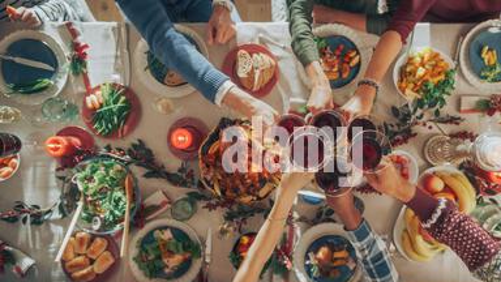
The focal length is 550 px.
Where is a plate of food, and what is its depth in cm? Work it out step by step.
Pixel: (235, 178)
Opposite edges: (213, 131), (260, 200)
Size in the image = √((260 − 213)² + (200 − 131)²) = 83 px
True size ≈ 28.4 cm
Depth = focal length × true size / size in the image = 550 × 28.4 / 83 = 188.2 cm
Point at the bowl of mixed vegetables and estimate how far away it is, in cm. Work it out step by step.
Pixel: (105, 195)
Opposite edges: (101, 157), (107, 234)
Size in the image = √((107 − 101)² + (234 − 157)²) = 77 px
True size ≈ 27.3 cm
Depth = focal length × true size / size in the image = 550 × 27.3 / 77 = 195.0 cm
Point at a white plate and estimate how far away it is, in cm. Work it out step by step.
Pixel: (362, 50)
Opposite edges: (339, 103), (341, 25)
Size in the image = √((341 − 339)² + (103 − 25)²) = 78 px
True size ≈ 28.7 cm
Depth = focal length × true size / size in the image = 550 × 28.7 / 78 = 202.4 cm
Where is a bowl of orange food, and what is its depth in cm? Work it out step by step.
Pixel: (424, 76)
Opposite edges: (393, 72), (453, 78)
Size in the image = √((453 − 393)² + (78 − 72)²) = 60 px
True size ≈ 21.8 cm
Depth = focal length × true size / size in the image = 550 × 21.8 / 60 = 199.8 cm
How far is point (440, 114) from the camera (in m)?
2.031
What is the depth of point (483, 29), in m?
2.002
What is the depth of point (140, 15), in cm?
195.0
